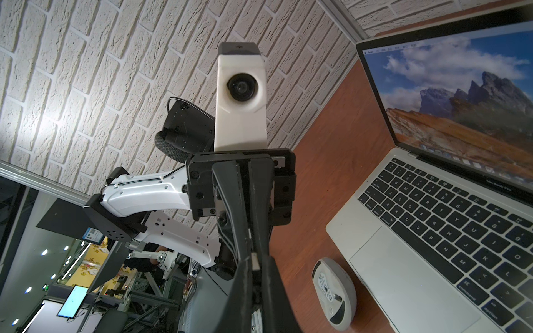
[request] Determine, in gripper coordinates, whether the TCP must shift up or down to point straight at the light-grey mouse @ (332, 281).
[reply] down
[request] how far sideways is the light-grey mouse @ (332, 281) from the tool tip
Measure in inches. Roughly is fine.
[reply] right by 5 inches
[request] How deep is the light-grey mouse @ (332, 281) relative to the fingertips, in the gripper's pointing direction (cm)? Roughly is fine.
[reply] about 13 centimetres
